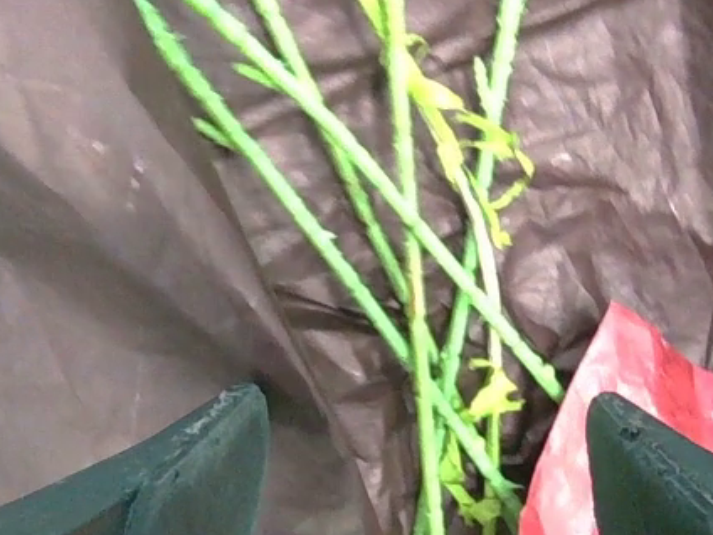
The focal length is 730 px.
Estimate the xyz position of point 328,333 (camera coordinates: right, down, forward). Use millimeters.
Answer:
(-8, 20, 219)

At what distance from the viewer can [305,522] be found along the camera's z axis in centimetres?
20.9

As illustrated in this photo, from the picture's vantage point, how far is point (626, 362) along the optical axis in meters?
0.22

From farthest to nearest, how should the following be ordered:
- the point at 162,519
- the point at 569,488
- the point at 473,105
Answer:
1. the point at 473,105
2. the point at 569,488
3. the point at 162,519

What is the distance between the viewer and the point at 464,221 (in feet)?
0.73

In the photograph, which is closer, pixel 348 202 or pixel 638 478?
pixel 638 478

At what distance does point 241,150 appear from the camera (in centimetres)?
20.7

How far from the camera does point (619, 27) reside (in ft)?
0.78

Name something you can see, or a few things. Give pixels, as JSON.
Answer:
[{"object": "bright red sheet", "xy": [580, 498]}]

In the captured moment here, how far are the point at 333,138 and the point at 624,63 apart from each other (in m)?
0.10

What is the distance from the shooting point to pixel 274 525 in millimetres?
209

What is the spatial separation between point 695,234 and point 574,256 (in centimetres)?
5.0

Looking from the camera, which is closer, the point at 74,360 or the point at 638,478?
the point at 638,478

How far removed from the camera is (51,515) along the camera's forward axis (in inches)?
3.26

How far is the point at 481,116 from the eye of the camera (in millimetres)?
222

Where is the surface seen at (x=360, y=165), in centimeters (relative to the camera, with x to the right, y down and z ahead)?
(0.2, -2.8, 20.8)

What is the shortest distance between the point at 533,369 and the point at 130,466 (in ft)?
0.48

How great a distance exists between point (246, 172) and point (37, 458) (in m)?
0.10
